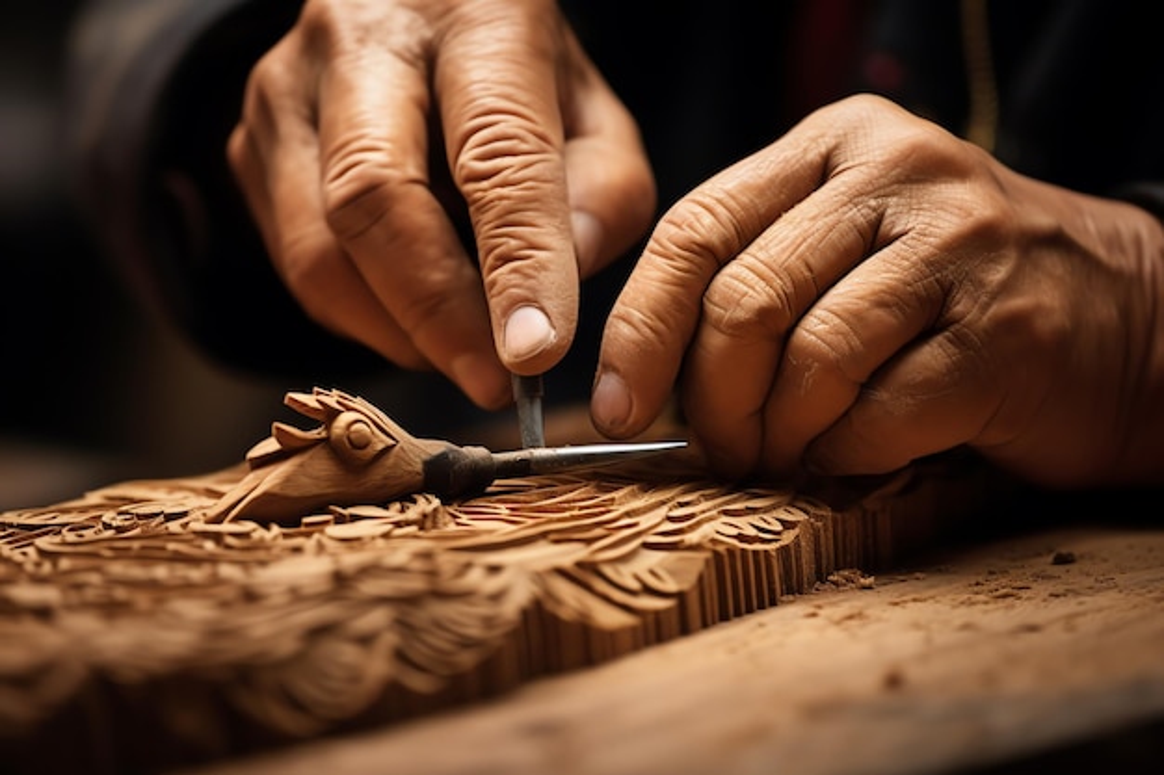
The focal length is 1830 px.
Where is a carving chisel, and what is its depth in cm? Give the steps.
Pixel: (529, 409)
Opposite edges: (525, 376), (532, 448)
Size in pixels = √((532 − 525)² + (448 − 376)²) = 72 px
Physical size ≈ 1.4 cm
Depth = focal length × physical size / size in pixels = 1830 × 1.4 / 72 = 35.6 cm
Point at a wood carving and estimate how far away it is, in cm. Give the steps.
Pixel: (328, 461)
Opposite edges: (207, 512), (450, 445)
Size in pixels = √((450 − 207)² + (512 − 445)²) = 252 px
Physical size ≈ 4.5 cm
Depth = focal length × physical size / size in pixels = 1830 × 4.5 / 252 = 32.7 cm
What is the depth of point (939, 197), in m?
0.350
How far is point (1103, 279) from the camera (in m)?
0.374
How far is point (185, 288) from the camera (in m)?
0.475
